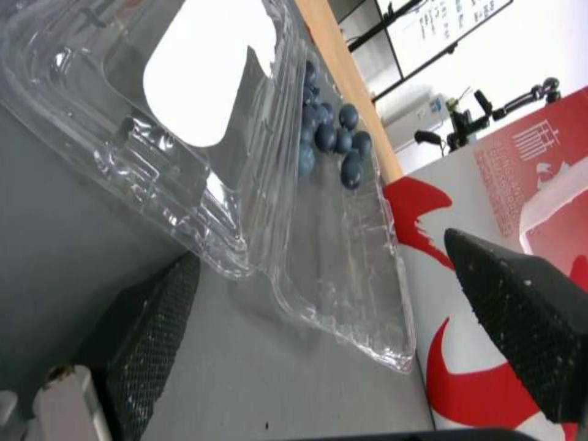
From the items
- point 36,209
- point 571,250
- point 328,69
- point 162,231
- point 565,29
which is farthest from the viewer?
point 565,29

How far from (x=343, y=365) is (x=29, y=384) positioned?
0.18 meters

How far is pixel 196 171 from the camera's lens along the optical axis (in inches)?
5.25

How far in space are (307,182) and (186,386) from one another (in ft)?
0.51

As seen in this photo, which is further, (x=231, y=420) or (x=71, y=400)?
(x=231, y=420)

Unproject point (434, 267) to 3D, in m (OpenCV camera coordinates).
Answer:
(0.188, 0.045, 0.396)

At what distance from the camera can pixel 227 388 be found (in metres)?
0.12

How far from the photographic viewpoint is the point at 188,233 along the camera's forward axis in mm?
126

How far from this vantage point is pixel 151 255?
11.0cm

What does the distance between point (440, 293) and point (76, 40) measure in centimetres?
40.9

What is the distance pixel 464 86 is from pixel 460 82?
54 millimetres

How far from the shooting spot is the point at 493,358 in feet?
1.14

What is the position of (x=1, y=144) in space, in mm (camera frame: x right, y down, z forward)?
(-81, -16, 81)

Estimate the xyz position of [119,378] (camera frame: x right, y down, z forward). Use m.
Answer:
(-0.041, 0.028, 0.069)

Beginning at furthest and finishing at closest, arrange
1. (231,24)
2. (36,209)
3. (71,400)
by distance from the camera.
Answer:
(231,24), (36,209), (71,400)

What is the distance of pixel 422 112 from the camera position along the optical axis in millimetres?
3017

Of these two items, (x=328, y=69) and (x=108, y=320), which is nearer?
(x=108, y=320)

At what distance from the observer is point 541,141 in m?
0.35

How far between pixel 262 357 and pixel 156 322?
0.07m

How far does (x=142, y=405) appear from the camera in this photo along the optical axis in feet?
0.26

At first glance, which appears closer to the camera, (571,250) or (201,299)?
(201,299)

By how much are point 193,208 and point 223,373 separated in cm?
5.4

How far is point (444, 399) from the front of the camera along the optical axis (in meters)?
0.37
